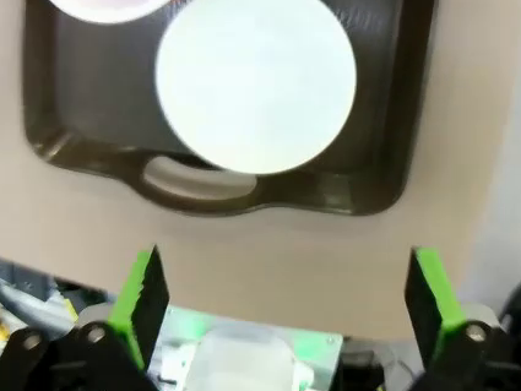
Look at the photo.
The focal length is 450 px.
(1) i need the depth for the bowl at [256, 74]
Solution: It's roughly 25.2 cm from the lens.
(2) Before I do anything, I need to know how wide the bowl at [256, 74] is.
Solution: Roughly 11.5 cm.
